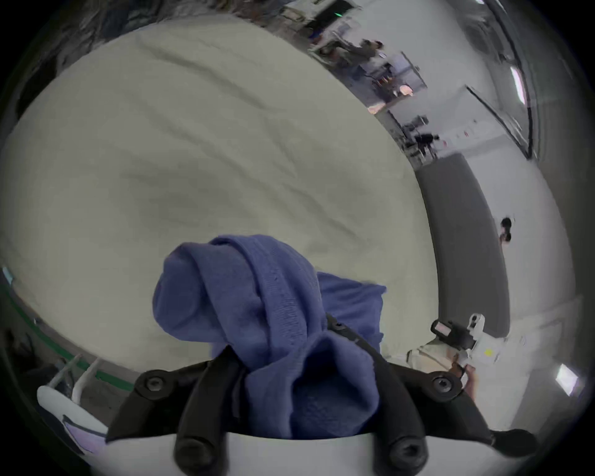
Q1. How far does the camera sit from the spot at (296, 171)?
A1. approx. 36.2 cm

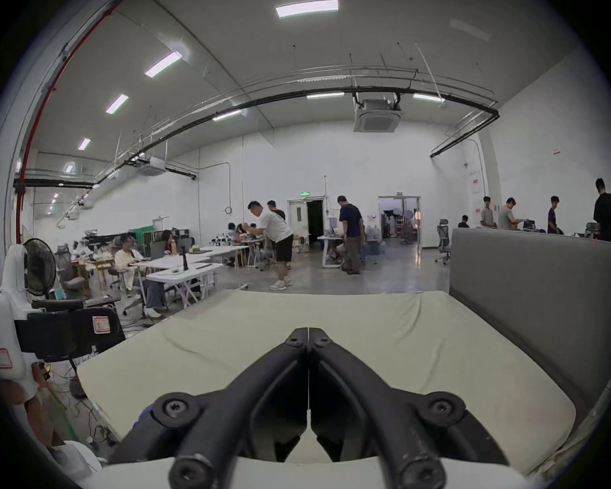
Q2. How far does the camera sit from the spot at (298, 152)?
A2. approx. 713.5 cm

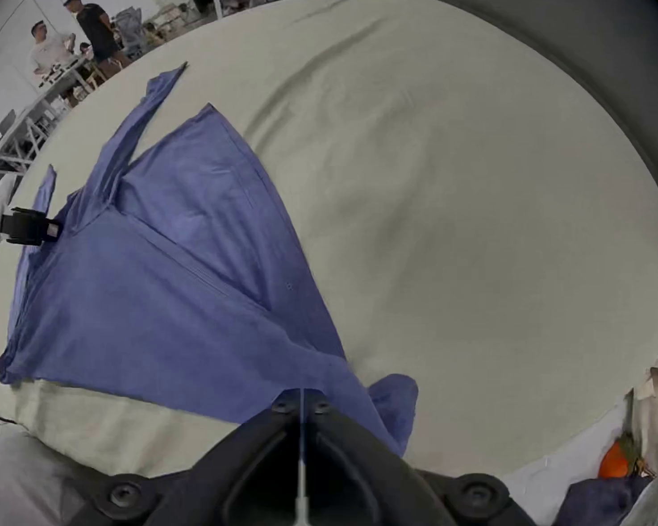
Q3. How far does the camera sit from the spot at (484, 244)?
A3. approx. 17.4 cm

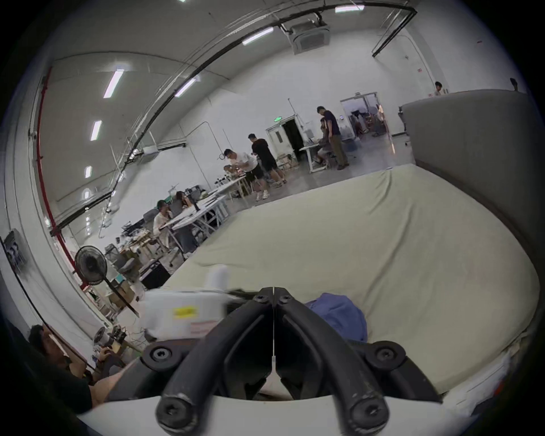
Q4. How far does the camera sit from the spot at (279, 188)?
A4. approx. 439.0 cm

